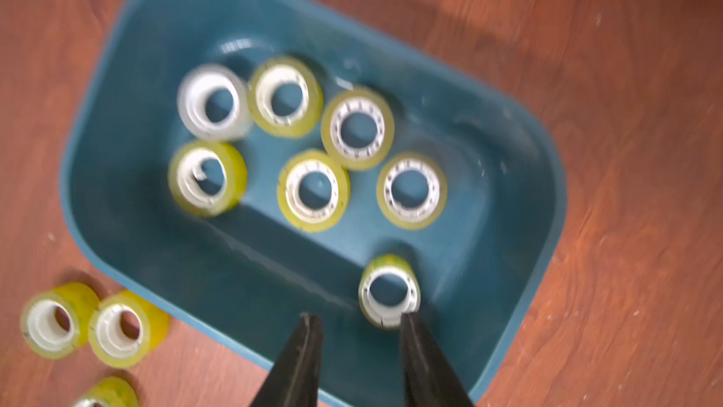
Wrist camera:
State whether the yellowish tape roll at (52, 339) appears left or right of the gripper.
Confirmed: left.
Relative to the claw's center line in the wrist camera, how far up or down is the yellowish tape roll at (52, 339)? A rough figure will do.
Shift 117 mm down to line up.
